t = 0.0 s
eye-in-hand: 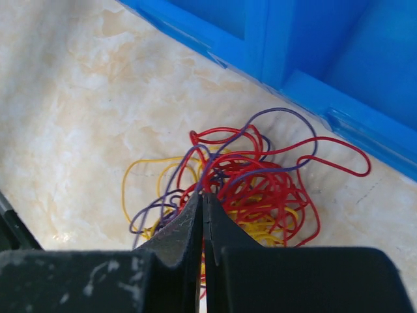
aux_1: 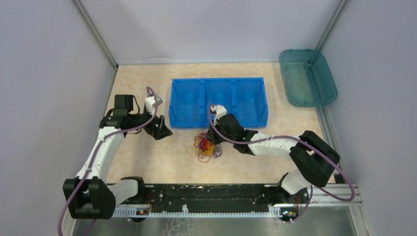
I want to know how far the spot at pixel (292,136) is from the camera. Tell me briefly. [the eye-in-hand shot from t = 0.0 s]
Maybe 201 mm.

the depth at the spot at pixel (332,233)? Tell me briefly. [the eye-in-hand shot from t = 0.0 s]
That's 185 mm.

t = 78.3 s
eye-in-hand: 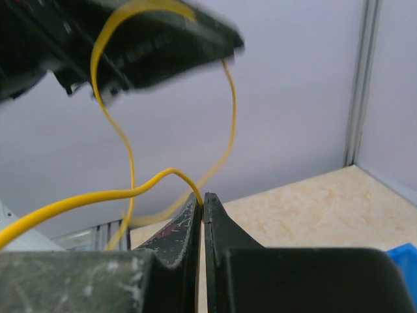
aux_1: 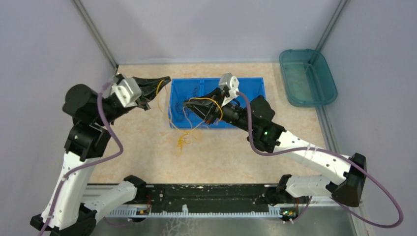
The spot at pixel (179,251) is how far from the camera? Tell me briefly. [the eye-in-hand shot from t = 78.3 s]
Depth: 73 mm.

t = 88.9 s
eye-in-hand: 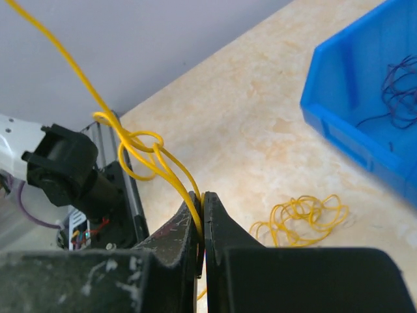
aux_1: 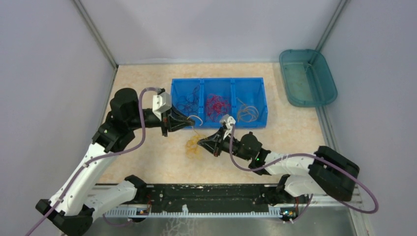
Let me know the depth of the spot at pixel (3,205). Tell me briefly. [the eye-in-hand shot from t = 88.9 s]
Estimated at 623 mm.

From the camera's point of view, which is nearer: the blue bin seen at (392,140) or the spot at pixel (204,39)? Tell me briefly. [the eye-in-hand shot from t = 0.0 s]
That's the blue bin seen at (392,140).

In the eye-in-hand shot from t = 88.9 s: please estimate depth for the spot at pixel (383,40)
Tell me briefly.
Roughly 321 mm.

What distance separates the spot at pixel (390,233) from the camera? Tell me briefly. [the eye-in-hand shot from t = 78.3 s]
It's roughly 631 mm from the lens.

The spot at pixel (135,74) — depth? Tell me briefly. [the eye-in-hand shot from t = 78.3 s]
Depth: 185 mm.

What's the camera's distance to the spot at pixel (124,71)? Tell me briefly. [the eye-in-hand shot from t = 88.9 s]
That's 659 mm.

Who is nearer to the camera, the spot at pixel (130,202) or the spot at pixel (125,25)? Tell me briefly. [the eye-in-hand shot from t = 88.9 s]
The spot at pixel (130,202) is nearer.

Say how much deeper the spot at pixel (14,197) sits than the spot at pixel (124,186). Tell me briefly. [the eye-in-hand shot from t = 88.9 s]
150 mm behind.

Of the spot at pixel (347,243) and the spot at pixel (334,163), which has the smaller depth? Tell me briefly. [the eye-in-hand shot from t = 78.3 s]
The spot at pixel (347,243), it seems.

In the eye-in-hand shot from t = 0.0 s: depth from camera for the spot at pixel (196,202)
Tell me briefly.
Somewhere near 124 mm.

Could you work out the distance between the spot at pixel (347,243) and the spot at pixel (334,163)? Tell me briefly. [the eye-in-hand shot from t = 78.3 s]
Best guess: 355 mm.

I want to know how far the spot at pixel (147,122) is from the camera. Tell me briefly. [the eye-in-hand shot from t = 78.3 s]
692 mm from the camera.

